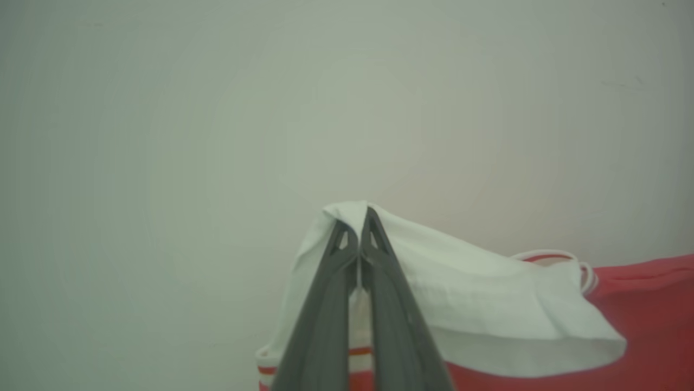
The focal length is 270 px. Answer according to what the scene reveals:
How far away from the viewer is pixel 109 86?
19.3 centimetres

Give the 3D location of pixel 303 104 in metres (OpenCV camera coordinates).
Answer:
(-0.037, -0.072, 0.226)

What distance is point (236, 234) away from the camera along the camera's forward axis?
22.7cm

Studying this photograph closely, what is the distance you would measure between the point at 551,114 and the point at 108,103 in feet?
1.390

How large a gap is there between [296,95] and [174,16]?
109 millimetres

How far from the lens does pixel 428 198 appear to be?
0.264 meters

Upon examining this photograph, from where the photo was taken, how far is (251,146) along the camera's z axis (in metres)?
0.221

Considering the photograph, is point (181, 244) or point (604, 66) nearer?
point (181, 244)

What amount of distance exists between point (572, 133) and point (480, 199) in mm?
148

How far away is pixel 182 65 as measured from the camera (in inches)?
7.98

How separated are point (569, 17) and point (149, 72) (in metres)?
0.444

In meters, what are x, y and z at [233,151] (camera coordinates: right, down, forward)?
(-0.093, -0.030, 0.219)

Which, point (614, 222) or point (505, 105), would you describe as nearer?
point (505, 105)

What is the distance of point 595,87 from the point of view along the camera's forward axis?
1.025 feet

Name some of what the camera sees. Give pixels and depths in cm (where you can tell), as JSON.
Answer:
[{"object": "pale wall", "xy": [217, 135], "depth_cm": 21.4}, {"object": "garment", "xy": [640, 320]}]

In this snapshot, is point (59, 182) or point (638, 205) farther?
point (638, 205)

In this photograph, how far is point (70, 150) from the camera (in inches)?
7.54

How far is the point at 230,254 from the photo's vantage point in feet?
0.746
